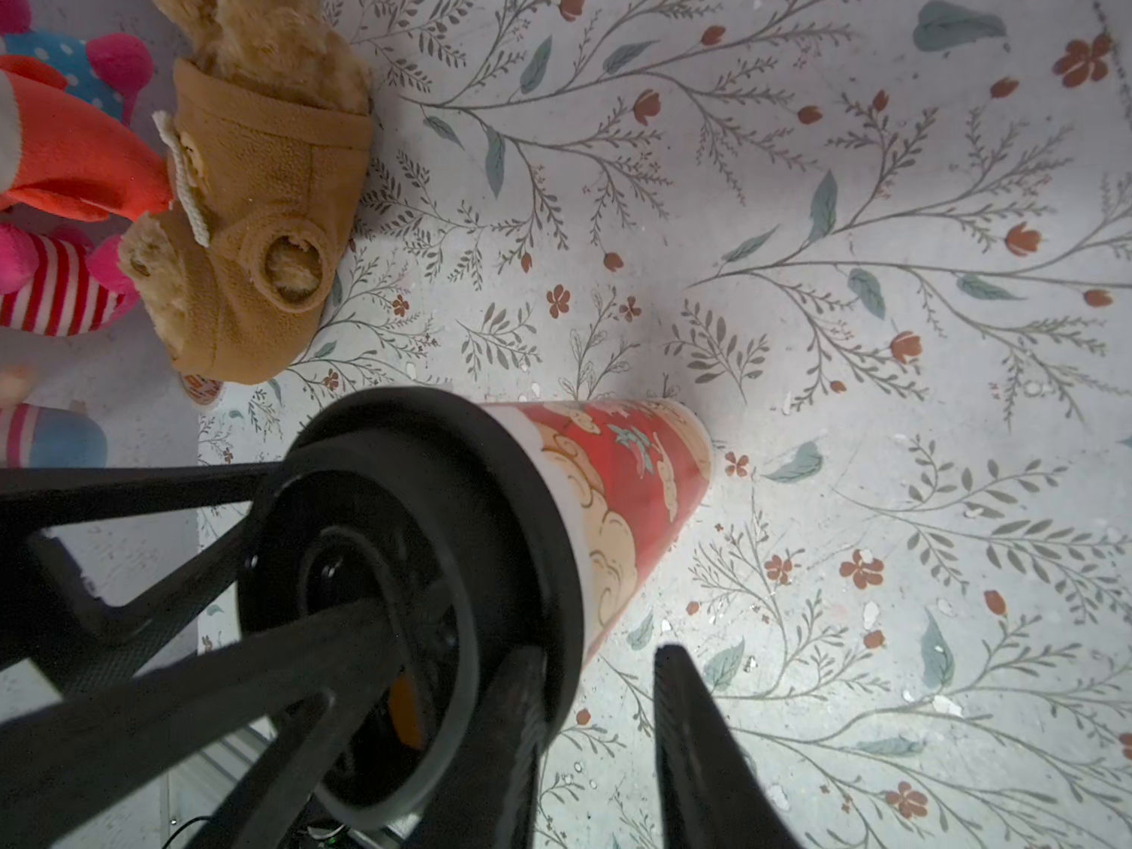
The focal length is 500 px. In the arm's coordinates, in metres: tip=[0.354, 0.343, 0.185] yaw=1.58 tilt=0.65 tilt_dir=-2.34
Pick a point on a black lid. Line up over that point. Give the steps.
Black lid: pixel (507, 478)
Spot straight below the gripper: (767, 494)
Offset right in the picture ≈ -0.022 m
Offset up in the picture ≈ 0.032 m
Picture right, in the arm's axes = (cos(yaw), sin(yaw)) = (cos(1.58), sin(1.58)) = (-0.009, 1.000)
Picture up, in the arm's axes = (-sin(yaw), cos(yaw)) = (-1.000, -0.009)
Move = offset right * picture right + offset up * picture up = -0.022 * (-0.009, 1.000) + 0.032 * (-1.000, -0.009) = (-0.032, -0.022) m
Target = tip + move = (0.354, 0.343) + (-0.032, -0.022) = (0.322, 0.321) m
Length of the move = sqrt((-0.032)^2 + (-0.022)^2) = 0.039 m
Lined up before the move (within 0.02 m)? 0.039 >= 0.02, so no
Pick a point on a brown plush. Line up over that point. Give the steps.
Brown plush: pixel (257, 220)
Spot straight below the gripper: (767, 494)
Offset right in the picture ≈ -0.273 m
Offset up in the picture ≈ 0.135 m
Picture right, in the arm's axes = (cos(yaw), sin(yaw)) = (cos(1.58), sin(1.58)) = (-0.009, 1.000)
Picture up, in the arm's axes = (-sin(yaw), cos(yaw)) = (-1.000, -0.009)
Move = offset right * picture right + offset up * picture up = -0.273 * (-0.009, 1.000) + 0.135 * (-1.000, -0.009) = (-0.133, -0.274) m
Target = tip + move = (0.354, 0.343) + (-0.133, -0.274) = (0.221, 0.069) m
Length of the move = sqrt((-0.133)^2 + (-0.274)^2) = 0.305 m
Lined up before the move (within 0.02 m)? 0.305 >= 0.02, so no
